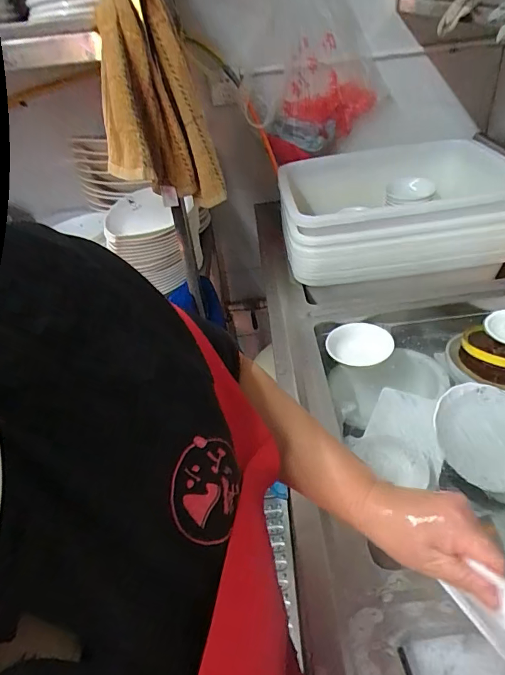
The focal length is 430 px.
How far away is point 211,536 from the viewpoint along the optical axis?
267 mm

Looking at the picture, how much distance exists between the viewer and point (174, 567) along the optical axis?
239 mm

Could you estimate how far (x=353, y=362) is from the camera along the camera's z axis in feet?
2.70

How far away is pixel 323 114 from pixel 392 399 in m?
0.82

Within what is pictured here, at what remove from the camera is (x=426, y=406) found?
0.74m

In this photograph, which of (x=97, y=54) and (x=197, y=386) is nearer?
(x=197, y=386)

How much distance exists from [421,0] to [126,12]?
643 mm

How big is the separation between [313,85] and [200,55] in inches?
12.12

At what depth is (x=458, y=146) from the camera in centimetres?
111.8

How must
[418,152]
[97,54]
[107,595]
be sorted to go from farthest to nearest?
1. [418,152]
2. [97,54]
3. [107,595]

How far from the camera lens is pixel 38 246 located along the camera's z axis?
246 mm

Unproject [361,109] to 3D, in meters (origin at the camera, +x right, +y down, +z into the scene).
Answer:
(0.293, -0.610, 1.173)

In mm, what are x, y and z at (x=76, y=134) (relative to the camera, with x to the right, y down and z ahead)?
(-427, -492, 1089)

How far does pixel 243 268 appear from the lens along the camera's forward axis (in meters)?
1.57

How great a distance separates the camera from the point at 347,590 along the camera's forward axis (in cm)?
49.1

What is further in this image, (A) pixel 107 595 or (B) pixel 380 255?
(B) pixel 380 255

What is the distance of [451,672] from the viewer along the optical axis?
0.47m

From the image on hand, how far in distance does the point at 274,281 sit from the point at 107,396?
77.8cm

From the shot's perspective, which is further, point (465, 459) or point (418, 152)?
point (418, 152)

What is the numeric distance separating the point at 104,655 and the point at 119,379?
0.436 feet

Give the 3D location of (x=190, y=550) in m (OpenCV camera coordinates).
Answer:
(-0.036, 0.126, 0.253)

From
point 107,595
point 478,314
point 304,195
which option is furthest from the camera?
point 304,195

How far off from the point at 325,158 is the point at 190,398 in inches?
42.04
